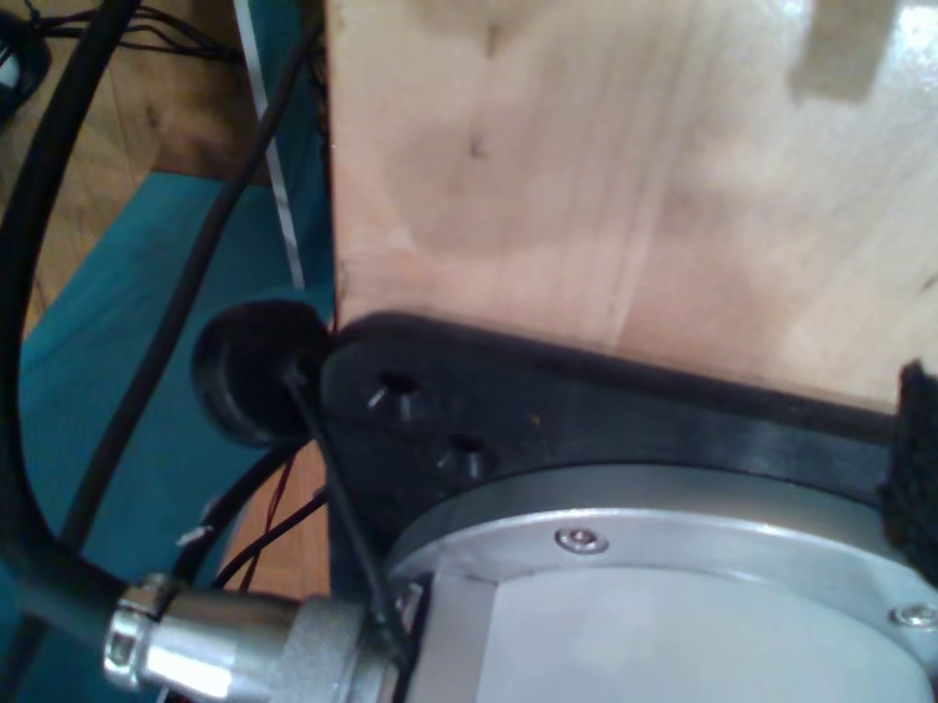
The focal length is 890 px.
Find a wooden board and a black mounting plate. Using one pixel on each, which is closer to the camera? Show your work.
Wooden board: pixel (685, 183), depth ≈ 11.1 cm
Black mounting plate: pixel (441, 409), depth ≈ 14.6 cm
Depths: 11.1 < 14.6
Closer: wooden board
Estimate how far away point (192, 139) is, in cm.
129.7
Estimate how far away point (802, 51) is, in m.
0.10
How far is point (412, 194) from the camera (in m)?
0.12
